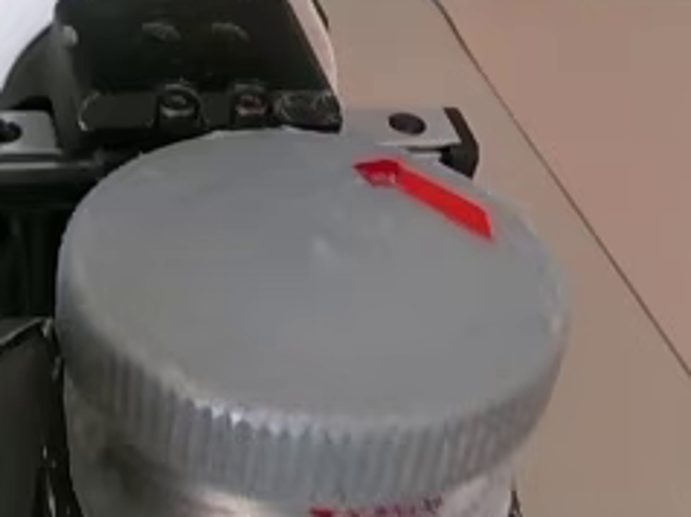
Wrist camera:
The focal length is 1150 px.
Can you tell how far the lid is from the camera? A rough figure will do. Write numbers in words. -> ten centimetres
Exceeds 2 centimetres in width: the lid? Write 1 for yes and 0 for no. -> 1
